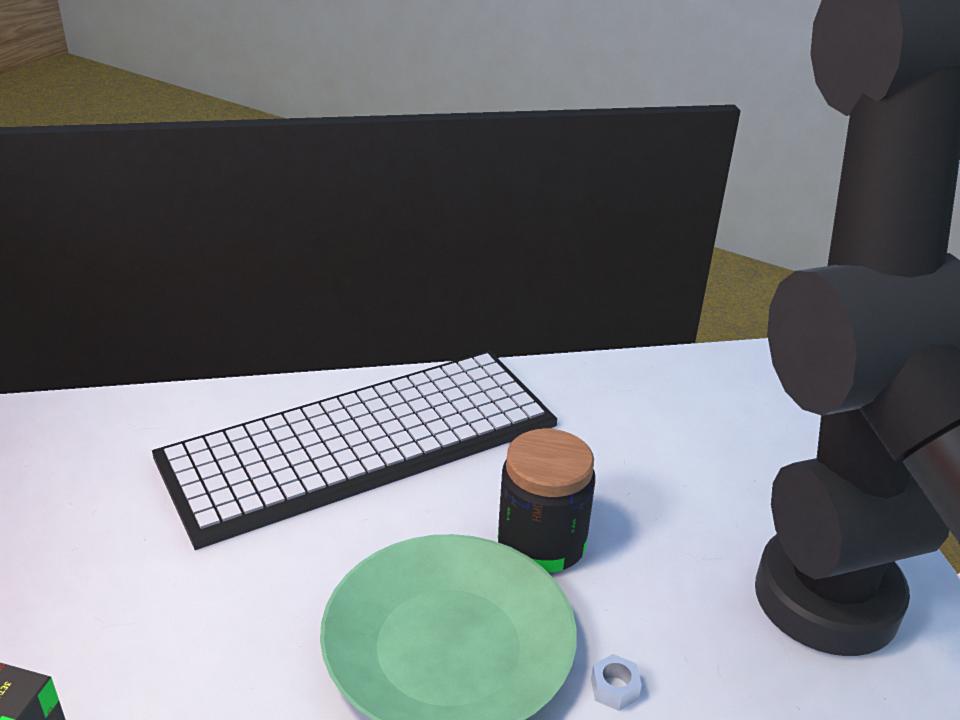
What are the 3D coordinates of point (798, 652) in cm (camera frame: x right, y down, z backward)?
(24.4, 22.4, -75.7)

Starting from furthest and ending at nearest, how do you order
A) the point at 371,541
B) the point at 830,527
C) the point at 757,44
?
the point at 757,44
the point at 371,541
the point at 830,527

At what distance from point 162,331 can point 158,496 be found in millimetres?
408

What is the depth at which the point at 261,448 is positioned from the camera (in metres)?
0.902

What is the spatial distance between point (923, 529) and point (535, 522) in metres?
0.282

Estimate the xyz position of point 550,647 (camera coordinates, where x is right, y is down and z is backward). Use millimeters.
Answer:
(52, 213, -733)

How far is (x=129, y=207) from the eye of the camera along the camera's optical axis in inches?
44.46

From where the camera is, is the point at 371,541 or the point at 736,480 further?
the point at 736,480

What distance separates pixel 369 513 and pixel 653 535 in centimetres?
24.7

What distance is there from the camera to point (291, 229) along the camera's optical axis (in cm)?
118.1

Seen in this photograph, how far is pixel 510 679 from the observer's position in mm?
721

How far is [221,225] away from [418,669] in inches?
25.08

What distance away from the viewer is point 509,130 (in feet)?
3.799

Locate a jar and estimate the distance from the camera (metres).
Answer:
(547,497), 0.764 metres

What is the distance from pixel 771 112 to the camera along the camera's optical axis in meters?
2.861

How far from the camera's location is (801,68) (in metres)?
2.757

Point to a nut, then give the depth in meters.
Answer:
(618,671), 0.727 meters

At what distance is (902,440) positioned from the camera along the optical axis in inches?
21.93

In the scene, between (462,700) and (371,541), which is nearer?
(462,700)
